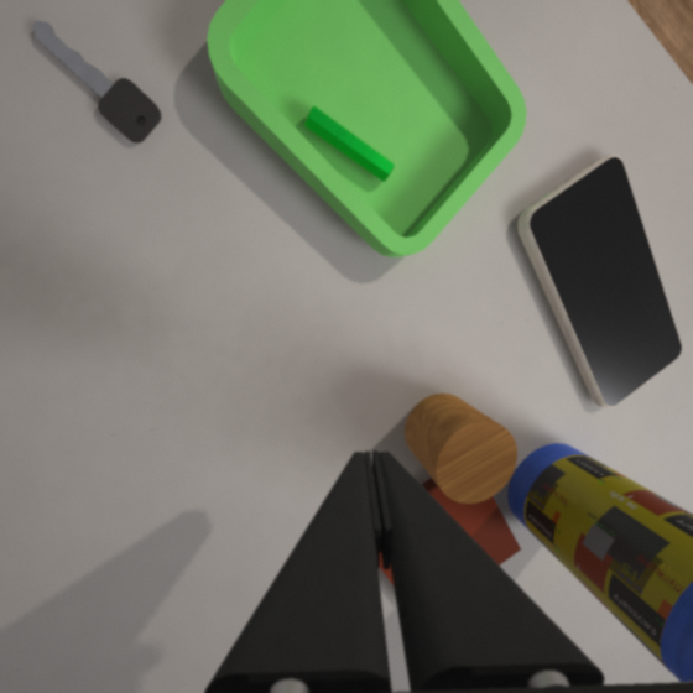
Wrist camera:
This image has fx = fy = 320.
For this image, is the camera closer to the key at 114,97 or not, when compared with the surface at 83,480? yep
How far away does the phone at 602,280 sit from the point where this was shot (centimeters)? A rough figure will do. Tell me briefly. The phone at 602,280 sits about 19 cm away.
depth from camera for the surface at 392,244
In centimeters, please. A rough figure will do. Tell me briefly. The camera is 15 cm from the surface at 392,244.
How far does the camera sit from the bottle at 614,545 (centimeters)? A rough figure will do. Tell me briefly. 15 cm.
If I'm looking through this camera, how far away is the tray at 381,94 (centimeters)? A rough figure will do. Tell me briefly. 15 cm from the camera.
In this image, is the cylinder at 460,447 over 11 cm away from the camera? yep
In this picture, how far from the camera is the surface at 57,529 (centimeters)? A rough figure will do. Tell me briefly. The depth is 16 cm.
